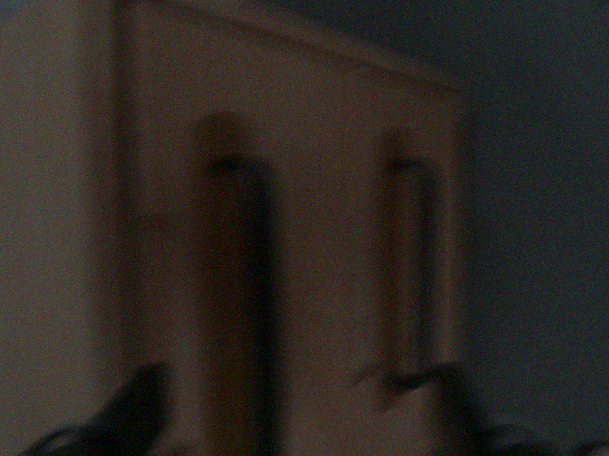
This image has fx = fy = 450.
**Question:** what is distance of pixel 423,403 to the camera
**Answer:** Maybe 36.7 centimeters.

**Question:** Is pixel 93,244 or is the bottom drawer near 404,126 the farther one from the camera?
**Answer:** The bottom drawer near 404,126 is farther.

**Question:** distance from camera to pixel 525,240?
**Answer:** That's 38.1 centimeters.

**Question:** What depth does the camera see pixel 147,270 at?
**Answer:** About 19.6 centimeters.

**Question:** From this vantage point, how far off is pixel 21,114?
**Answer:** The depth is 22.3 centimeters.

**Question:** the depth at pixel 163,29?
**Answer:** Maybe 19.6 centimeters.

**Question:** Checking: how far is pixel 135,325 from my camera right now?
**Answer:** That's 19.4 centimeters.

